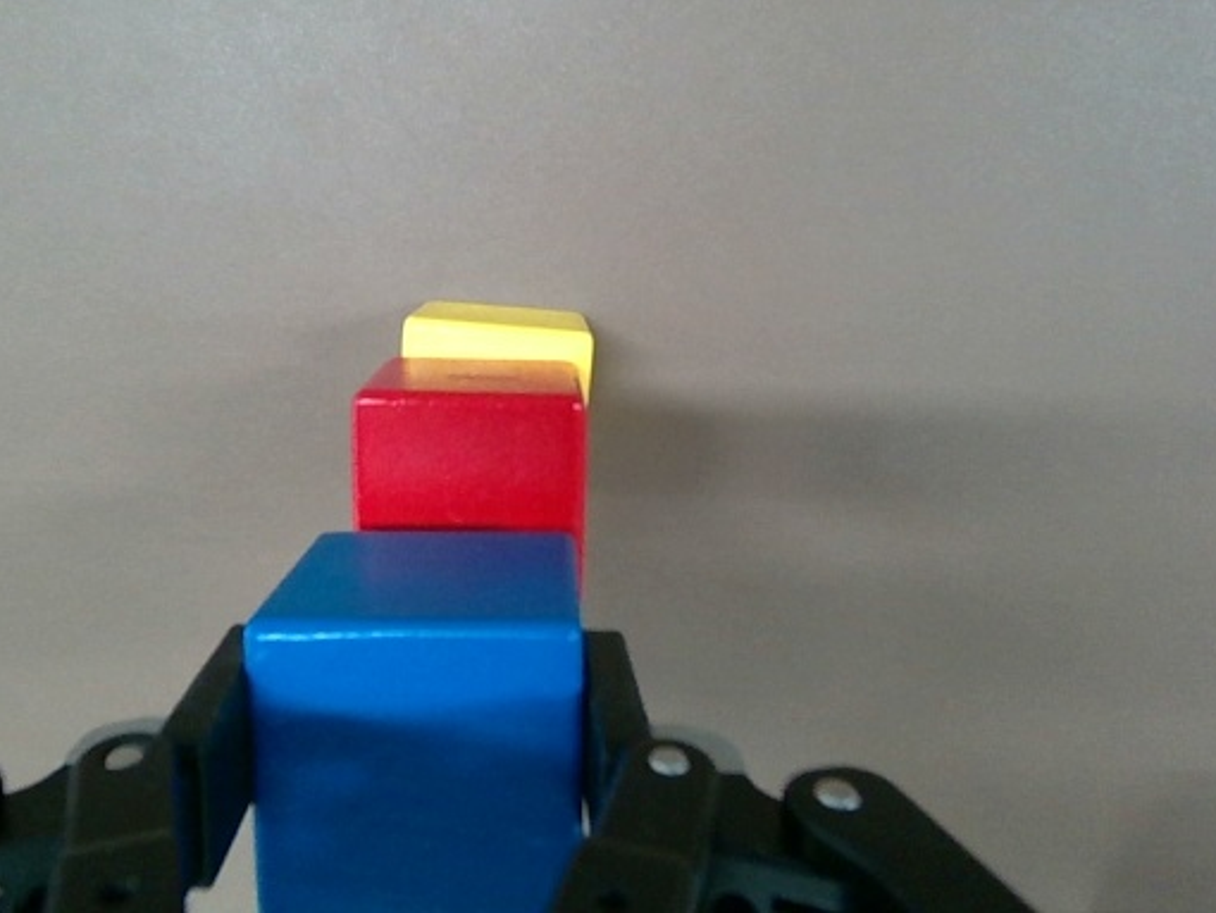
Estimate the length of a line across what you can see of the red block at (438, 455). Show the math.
Actual size ≈ 4.9 cm
Edge pixels: (352, 454), (586, 459)
Apparent size = √((586 - 352)² + (459 - 454)²) = 234 px
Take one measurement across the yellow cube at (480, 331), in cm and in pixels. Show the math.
Actual size ≈ 4.8 cm
Edge pixels: (411, 314), (591, 360)
Apparent size = √((591 - 411)² + (360 - 314)²) = 186 px
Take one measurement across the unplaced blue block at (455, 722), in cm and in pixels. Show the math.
Actual size ≈ 4.7 cm
Edge pixels: (253, 722), (578, 722)
Apparent size = 578 - 253 = 325 px
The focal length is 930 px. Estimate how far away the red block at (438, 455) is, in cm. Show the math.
Depth = focal length × actual size / apparent size = 930 × 4.9 / 234 = 19.5 cm
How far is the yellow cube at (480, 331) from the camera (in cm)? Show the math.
Depth = focal length × actual size / apparent size = 930 × 4.8 / 186 = 24.0 cm
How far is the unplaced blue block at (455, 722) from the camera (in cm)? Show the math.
Depth = focal length × actual size / apparent size = 930 × 4.7 / 325 = 13.4 cm
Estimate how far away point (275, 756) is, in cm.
13.4
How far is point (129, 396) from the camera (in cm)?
30.0
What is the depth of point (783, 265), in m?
0.282
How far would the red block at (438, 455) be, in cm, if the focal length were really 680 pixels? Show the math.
Depth = focal length × actual size / apparent size = 680 × 4.9 / 234 = 14.2 cm
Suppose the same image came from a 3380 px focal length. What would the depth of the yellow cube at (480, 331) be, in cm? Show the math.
Depth = focal length × actual size / apparent size = 3380 × 4.8 / 186 = 87.2 cm
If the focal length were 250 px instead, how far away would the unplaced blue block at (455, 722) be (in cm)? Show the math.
Depth = focal length × actual size / apparent size = 250 × 4.7 / 325 = 3.6 cm
